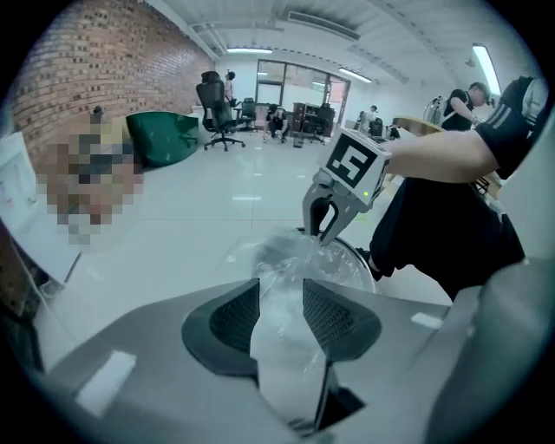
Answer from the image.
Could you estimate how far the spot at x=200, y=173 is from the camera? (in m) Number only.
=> 1.13
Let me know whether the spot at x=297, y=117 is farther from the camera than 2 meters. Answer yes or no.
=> yes
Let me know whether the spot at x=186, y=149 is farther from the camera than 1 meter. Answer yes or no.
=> yes
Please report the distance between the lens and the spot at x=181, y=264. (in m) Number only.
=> 0.48
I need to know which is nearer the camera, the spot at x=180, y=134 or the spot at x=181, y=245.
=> spot at x=181, y=245
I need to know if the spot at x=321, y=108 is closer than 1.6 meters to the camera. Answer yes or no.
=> no
